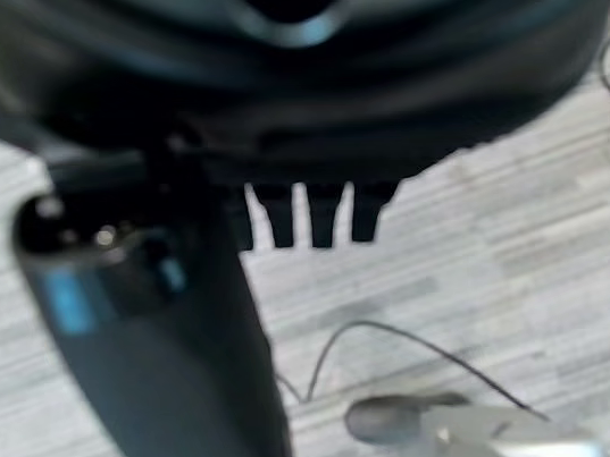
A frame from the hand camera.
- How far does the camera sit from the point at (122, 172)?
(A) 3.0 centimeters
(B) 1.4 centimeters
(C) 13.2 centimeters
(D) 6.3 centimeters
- (D) 6.3 centimeters
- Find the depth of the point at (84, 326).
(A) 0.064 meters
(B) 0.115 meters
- (A) 0.064 meters
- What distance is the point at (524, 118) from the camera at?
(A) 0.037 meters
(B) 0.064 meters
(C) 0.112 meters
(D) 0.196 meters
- (B) 0.064 meters
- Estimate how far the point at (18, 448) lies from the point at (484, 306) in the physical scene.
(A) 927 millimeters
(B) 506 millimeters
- (A) 927 millimeters
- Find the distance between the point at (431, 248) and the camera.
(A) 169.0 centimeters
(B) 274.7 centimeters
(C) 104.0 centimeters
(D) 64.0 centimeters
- (D) 64.0 centimeters
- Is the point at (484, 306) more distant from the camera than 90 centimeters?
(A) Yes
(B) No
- (B) No
